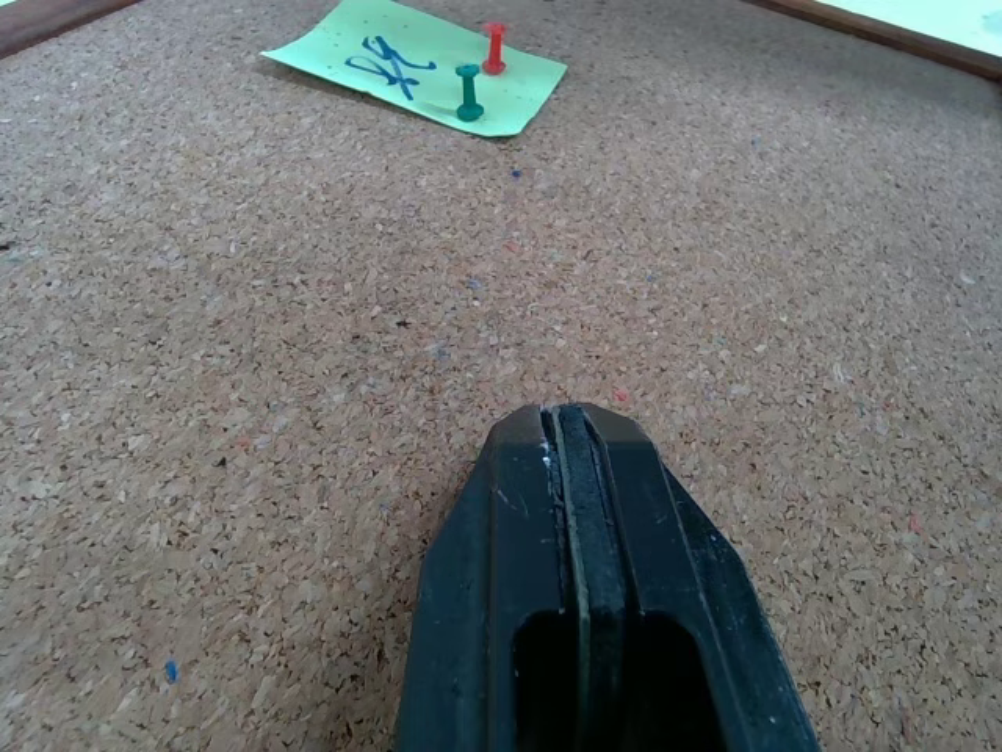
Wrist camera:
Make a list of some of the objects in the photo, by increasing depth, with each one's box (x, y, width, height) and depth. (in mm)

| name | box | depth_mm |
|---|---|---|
| green push pin | [456, 64, 28, 58] | 166 |
| green paper note | [263, 0, 304, 136] | 181 |
| red push pin | [481, 22, 25, 53] | 185 |

